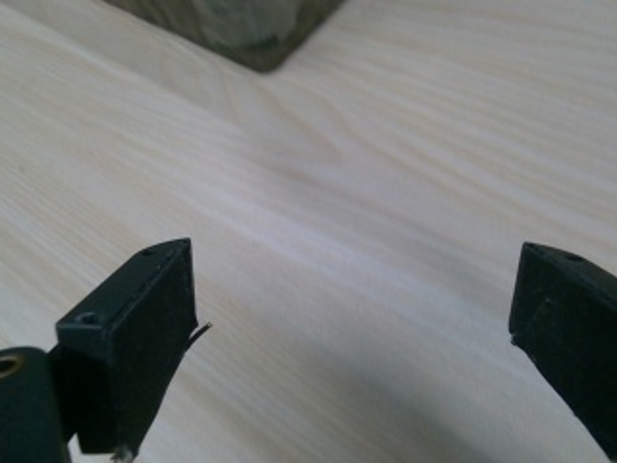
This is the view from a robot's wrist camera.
Judging from the image, how far is the bin at (236, 24) from the point at (382, 298)?
A. 7.1 cm B. 13.7 cm C. 3.6 cm
B. 13.7 cm
Estimate how far from the lens the bin at (236, 24) is.
A. 30.4 cm B. 7.3 cm C. 11.7 cm D. 18.9 cm
D. 18.9 cm
depth of the point at (382, 298)
A. 7.1 cm B. 10.4 cm C. 15.2 cm D. 4.9 cm
C. 15.2 cm
how far is it the point at (195, 172) to the point at (70, 188)
A. 5.6 cm B. 10.8 cm
A. 5.6 cm
The point at (319, 103) is how far from the camera?
A. 29.2 cm B. 19.9 cm C. 62.8 cm D. 42.8 cm
B. 19.9 cm
